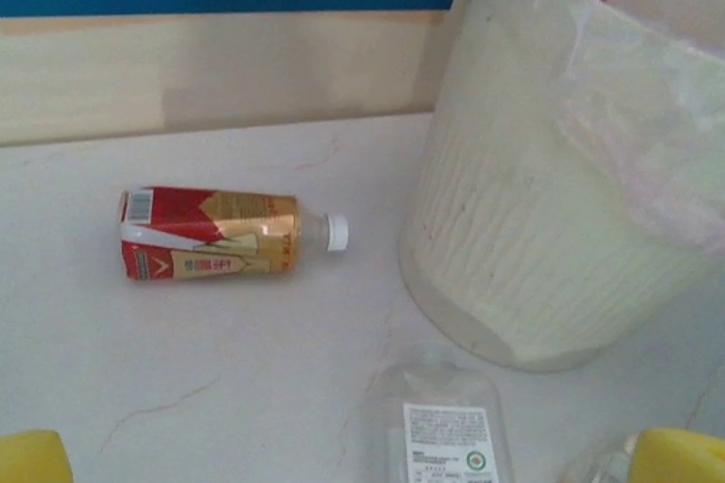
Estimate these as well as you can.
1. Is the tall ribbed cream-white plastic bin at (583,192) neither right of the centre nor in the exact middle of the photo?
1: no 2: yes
1
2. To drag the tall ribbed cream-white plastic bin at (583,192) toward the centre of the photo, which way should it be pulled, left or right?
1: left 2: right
1
